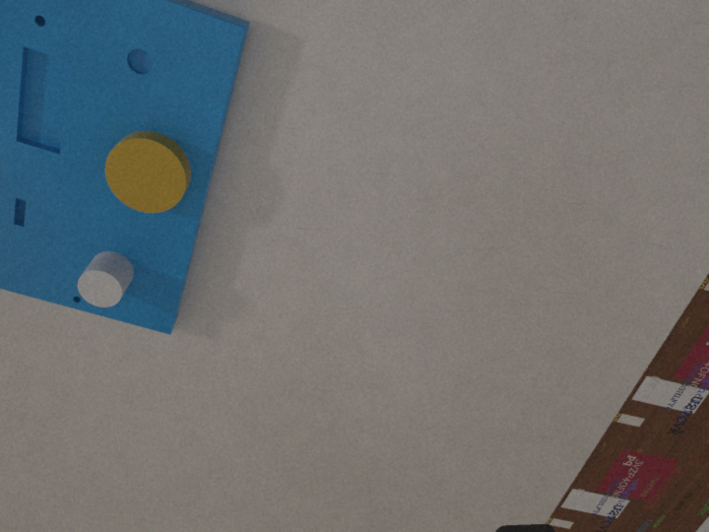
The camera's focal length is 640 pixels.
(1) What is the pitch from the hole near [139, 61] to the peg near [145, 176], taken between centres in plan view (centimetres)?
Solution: 6.0 centimeters.
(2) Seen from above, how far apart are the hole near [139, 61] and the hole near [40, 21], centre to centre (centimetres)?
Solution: 5.2 centimeters.
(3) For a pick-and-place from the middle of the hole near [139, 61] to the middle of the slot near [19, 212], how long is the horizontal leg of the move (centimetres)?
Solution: 12.4 centimeters.
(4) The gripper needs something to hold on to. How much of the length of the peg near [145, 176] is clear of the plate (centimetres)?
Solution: 1.2 centimeters.
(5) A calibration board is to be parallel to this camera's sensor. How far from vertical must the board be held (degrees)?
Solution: 59°.
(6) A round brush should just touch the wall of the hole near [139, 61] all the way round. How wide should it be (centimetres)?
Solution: 1.3 centimeters.
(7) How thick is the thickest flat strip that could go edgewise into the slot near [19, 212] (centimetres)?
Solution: 0.6 centimeters.
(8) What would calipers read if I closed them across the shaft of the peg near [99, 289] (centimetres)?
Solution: 2.6 centimeters.
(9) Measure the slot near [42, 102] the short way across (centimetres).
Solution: 2.4 centimeters.
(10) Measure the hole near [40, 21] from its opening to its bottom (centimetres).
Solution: 0.9 centimeters.
